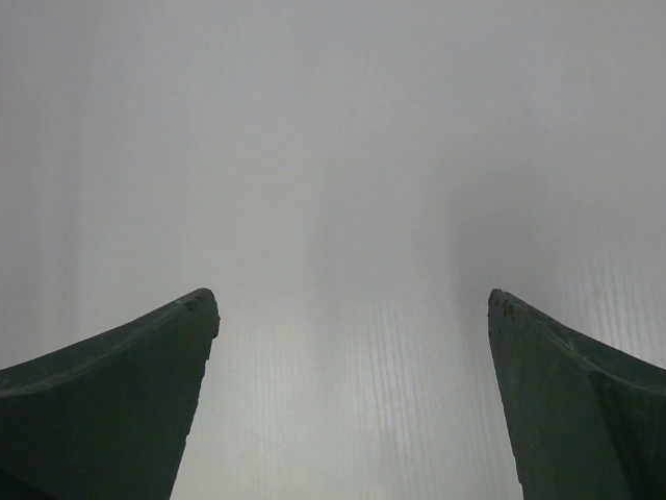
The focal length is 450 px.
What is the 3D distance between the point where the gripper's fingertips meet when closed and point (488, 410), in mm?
144

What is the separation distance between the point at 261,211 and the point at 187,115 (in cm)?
11.7

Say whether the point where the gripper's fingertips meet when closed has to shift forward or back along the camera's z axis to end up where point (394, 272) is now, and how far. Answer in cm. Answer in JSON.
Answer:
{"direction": "forward", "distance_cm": 12.8}

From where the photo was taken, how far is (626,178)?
0.23 meters

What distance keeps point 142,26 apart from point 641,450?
18.80 inches

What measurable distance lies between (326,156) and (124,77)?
0.760 ft

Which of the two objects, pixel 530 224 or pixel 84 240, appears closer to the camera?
pixel 530 224

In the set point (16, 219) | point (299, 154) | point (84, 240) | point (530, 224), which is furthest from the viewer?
point (16, 219)

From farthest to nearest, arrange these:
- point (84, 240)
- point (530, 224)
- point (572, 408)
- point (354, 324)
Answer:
point (84, 240) > point (354, 324) > point (530, 224) > point (572, 408)

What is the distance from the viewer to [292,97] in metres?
0.33

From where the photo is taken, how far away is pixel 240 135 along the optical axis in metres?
0.35

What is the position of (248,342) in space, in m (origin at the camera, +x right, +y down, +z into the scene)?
(-0.059, 0.065, 0.318)

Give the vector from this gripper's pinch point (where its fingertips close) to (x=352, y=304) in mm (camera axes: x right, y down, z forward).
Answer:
(8, 18, 138)

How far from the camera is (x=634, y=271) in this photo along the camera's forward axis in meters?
0.22

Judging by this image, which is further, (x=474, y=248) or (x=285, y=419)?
(x=285, y=419)

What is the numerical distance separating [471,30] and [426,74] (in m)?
0.04

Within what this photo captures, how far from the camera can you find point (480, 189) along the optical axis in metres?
0.26

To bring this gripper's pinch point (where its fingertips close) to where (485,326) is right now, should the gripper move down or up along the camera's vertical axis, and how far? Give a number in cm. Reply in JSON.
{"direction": "down", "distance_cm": 2.7}

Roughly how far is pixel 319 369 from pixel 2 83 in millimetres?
480

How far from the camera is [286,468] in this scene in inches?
11.52

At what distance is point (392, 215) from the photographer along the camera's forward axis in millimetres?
283

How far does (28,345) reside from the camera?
421mm

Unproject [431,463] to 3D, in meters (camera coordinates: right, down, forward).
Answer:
(0.057, 0.123, 0.253)

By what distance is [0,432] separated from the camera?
67 millimetres

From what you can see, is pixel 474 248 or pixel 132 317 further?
pixel 132 317

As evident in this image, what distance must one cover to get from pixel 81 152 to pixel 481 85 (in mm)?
361

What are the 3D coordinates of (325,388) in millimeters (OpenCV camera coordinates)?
(-4, 89, 288)
